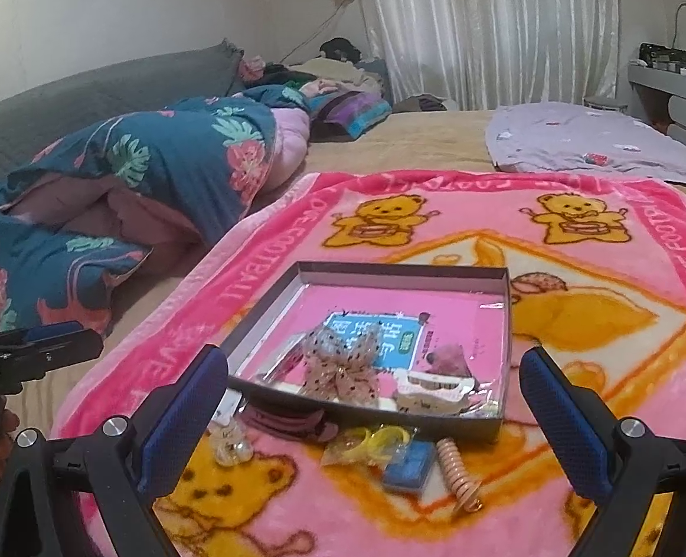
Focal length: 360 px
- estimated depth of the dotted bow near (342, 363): 14.5 inches
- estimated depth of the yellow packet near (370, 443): 11.0 inches
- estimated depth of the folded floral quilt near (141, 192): 22.4 inches
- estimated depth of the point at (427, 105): 89.4 inches
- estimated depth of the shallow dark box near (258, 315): 18.2 inches
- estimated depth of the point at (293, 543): 8.9 inches
